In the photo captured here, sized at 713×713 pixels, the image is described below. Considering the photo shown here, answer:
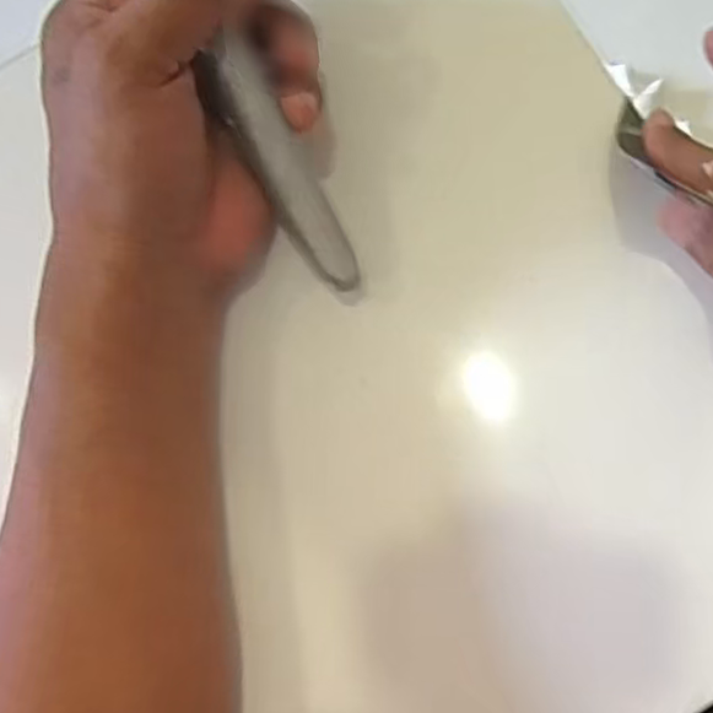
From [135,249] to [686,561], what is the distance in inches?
8.96

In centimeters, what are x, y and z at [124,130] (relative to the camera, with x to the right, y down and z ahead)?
(-7.1, -7.0, 26.7)

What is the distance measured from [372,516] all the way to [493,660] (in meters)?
0.070

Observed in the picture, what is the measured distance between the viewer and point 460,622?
0.304 metres

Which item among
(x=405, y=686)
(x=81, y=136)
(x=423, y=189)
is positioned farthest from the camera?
(x=423, y=189)

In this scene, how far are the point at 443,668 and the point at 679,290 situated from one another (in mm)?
172

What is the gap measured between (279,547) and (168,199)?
134 millimetres

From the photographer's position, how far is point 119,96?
0.862 ft

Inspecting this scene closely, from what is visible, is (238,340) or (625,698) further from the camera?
(238,340)

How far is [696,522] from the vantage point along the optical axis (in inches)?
11.90

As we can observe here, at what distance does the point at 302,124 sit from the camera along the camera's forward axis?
11.87 inches

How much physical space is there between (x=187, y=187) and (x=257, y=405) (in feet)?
0.291

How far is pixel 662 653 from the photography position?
29.5 centimetres

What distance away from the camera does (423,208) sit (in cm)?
33.1

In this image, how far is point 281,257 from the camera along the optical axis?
33.8cm

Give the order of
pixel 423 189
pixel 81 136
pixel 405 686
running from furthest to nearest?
1. pixel 423 189
2. pixel 405 686
3. pixel 81 136

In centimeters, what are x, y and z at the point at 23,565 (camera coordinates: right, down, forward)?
(-10.4, 6.6, 27.0)

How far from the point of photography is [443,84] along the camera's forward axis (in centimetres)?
33.7

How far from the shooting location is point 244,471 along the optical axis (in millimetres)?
326

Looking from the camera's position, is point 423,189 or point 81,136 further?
point 423,189

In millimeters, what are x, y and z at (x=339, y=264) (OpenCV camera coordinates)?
(-6, -34, 311)

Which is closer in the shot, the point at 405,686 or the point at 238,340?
the point at 405,686

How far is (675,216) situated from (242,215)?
0.521 feet
